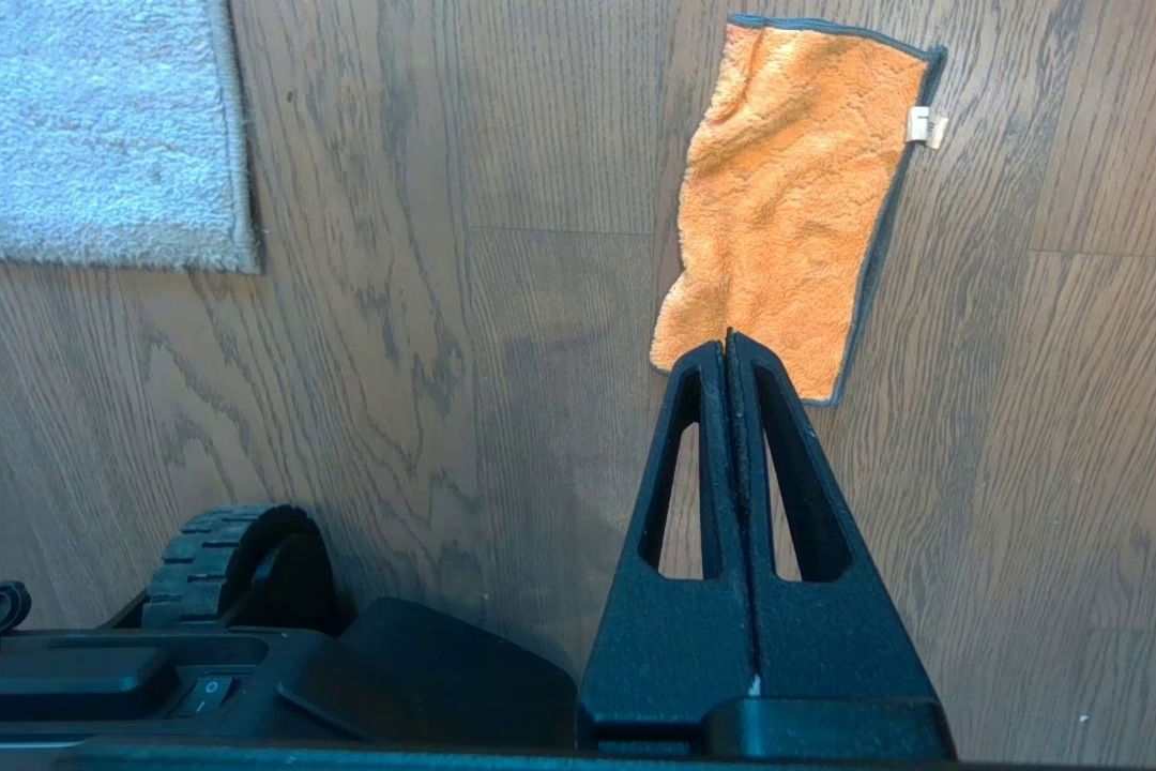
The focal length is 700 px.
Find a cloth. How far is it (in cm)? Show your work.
Pixel: (795, 202)
Opposite edges: (681, 183), (878, 225)
Size in pixels = √((878 − 681)² + (225 − 183)²) = 201 px
Physical size ≈ 12.9 cm
Depth = focal length × physical size / size in pixels = 700 × 12.9 / 201 = 44.9 cm
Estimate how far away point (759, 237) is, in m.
0.451
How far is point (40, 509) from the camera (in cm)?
55.6
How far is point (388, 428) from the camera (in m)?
0.521
